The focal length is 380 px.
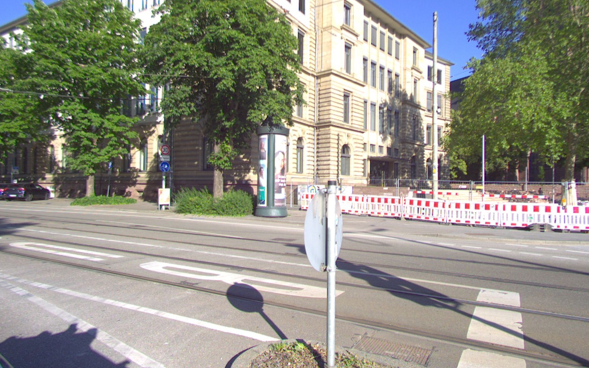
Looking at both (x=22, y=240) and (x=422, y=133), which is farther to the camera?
(x=422, y=133)

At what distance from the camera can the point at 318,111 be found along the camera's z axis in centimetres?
3364

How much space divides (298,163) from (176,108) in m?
14.0

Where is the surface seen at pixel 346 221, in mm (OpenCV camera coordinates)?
(2481, 1707, 17823)

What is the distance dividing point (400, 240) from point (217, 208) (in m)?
10.5

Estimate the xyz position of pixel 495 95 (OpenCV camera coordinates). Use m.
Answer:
(15.27, -6.56, 28.36)

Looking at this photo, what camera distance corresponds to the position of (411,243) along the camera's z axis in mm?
10712

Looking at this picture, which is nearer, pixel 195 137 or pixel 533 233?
pixel 533 233

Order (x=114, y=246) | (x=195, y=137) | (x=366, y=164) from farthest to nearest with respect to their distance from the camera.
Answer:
1. (x=366, y=164)
2. (x=195, y=137)
3. (x=114, y=246)

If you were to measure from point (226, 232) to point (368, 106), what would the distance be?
29.4 m

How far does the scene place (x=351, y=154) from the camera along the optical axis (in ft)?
116

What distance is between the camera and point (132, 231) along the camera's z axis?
12.4 m

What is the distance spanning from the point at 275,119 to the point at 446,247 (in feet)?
34.0

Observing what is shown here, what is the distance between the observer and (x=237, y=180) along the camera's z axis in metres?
26.2

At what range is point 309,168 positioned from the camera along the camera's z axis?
32955mm

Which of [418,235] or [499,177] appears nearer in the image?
[418,235]

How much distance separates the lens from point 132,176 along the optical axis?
107ft

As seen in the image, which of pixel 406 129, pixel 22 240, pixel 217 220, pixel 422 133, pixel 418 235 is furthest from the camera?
pixel 422 133

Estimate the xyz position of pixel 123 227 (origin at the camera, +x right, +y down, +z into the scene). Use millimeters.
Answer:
(-6137, 1528, 13581)

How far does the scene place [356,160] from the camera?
1409 inches

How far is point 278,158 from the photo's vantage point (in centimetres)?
1840

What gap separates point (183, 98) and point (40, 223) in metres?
7.50

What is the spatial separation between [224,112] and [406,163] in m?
29.2
